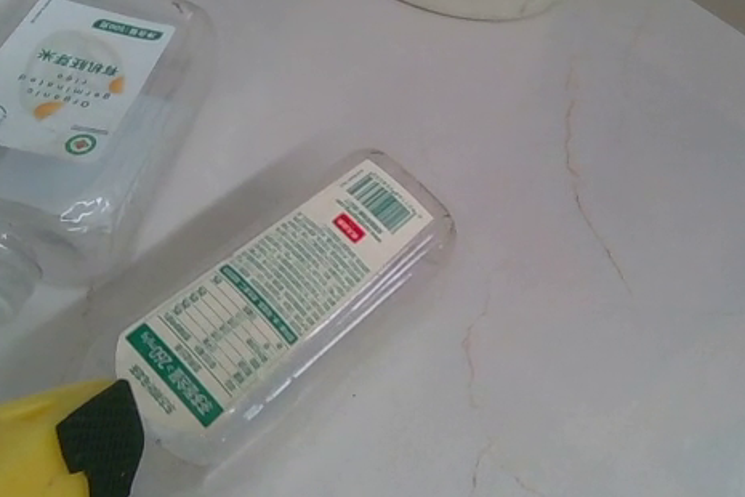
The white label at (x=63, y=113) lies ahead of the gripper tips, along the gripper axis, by sixteen centimetres.
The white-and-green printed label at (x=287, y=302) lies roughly thirteen centimetres from the fingertips.
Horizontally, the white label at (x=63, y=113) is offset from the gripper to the left.
